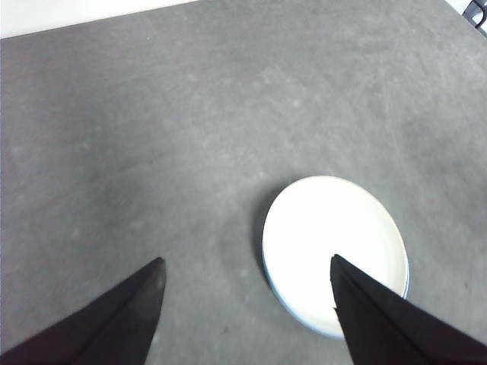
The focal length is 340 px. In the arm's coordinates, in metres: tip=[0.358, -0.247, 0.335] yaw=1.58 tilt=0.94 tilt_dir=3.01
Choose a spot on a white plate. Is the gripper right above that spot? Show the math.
White plate: pixel (335, 246)
Going straight down, the gripper lands at: (200, 360)
Error right in the image ≈ 0.174 m
Error up in the image ≈ 0.140 m
Image right, in the arm's axes = (cos(yaw), sin(yaw)) = (cos(1.58), sin(1.58)) = (-0.009, 1.000)
Image up, in the arm's axes = (-sin(yaw), cos(yaw)) = (-1.000, -0.009)
Move = error right · image right + error up · image up = 0.174 · (-0.009, 1.000) + 0.140 · (-1.000, -0.009) = (-0.142, 0.173) m
Target = tip + move = (0.358, -0.247) + (-0.142, 0.173) = (0.216, -0.074) m
Distance to move = √((-0.142)² + 0.173²) = 0.224 m
Lined up (within 0.02 m)? 0.224 ≥ 0.02, so no
